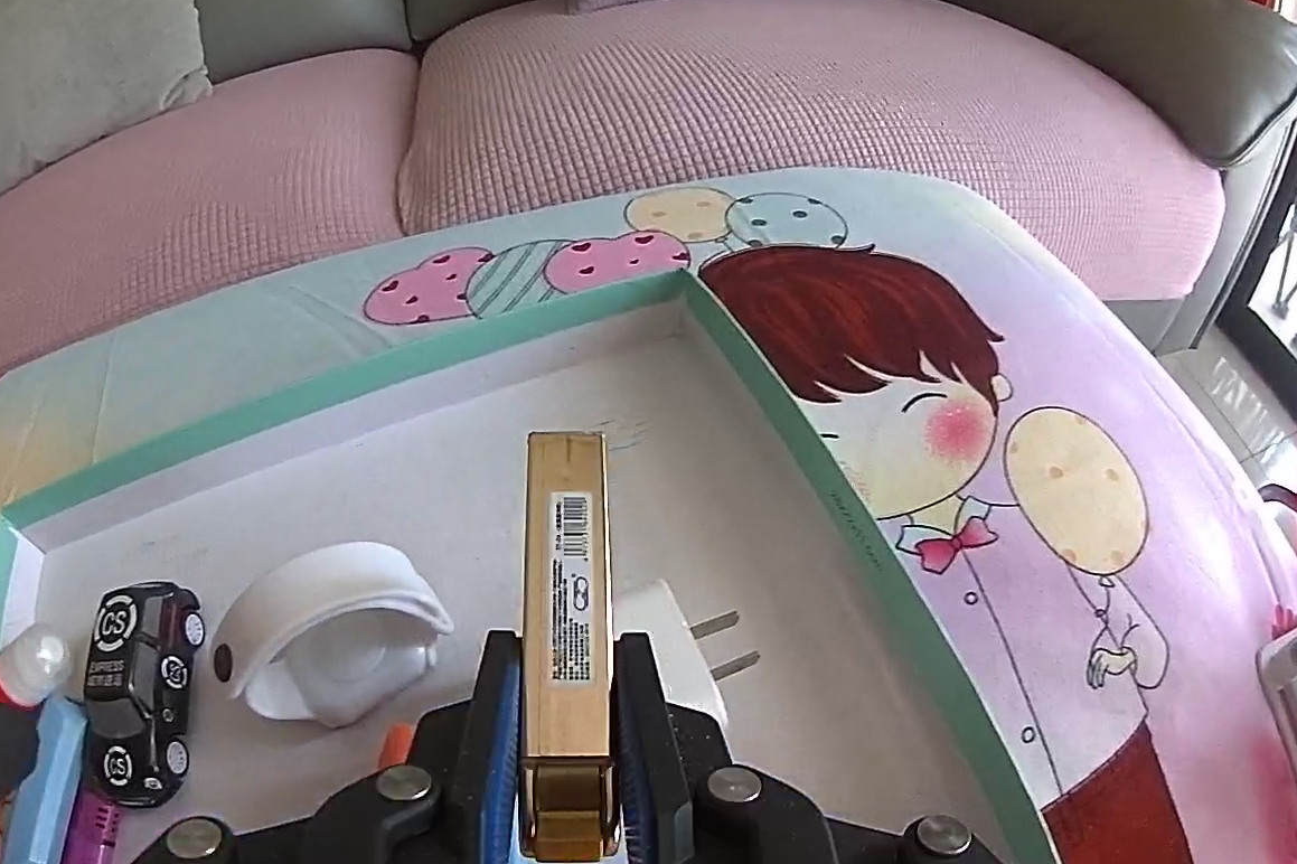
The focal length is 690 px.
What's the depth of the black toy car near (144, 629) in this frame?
17.5 centimetres
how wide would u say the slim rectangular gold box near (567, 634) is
1.4 centimetres
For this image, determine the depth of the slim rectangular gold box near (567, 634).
10.9 centimetres
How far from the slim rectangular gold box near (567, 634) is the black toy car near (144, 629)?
14.3 centimetres
